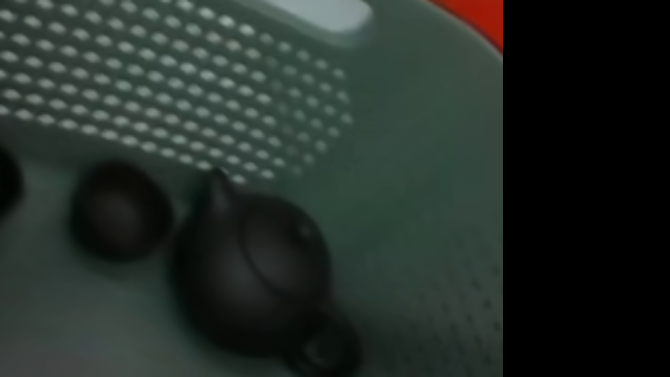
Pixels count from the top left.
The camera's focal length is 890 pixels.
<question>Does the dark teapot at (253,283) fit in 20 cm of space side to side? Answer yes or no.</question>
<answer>Yes</answer>
